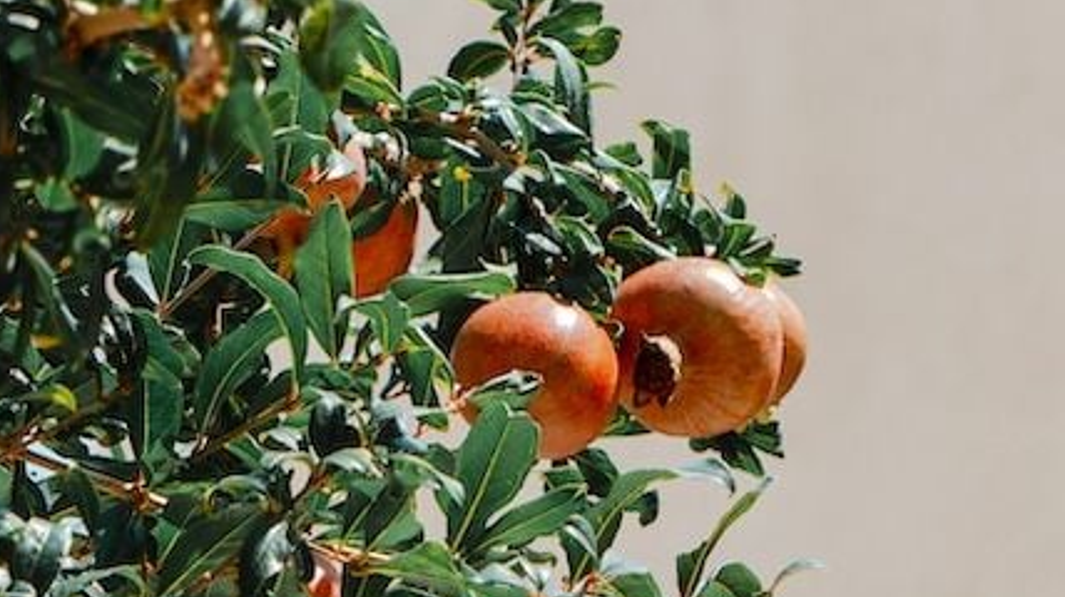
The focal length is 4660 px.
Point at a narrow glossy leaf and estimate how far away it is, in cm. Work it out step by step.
Location: (488, 471)
Endpoints: (461, 550), (511, 411)
Apparent size = sqrt((511 - 461)^2 + (550 - 411)^2) = 148 px
Actual size: about 6.1 cm
Depth = focal length * actual size / apparent size = 4660 * 6.1 / 148 = 192.1 cm
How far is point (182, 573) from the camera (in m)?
1.940
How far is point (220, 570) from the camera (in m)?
1.950
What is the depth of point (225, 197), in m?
1.936
